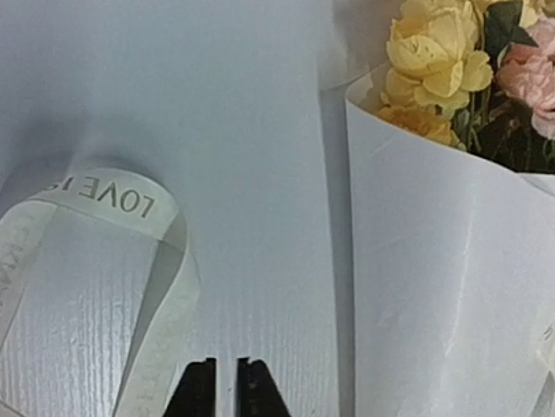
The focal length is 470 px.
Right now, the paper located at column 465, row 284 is sixteen centimetres from the gripper tips.
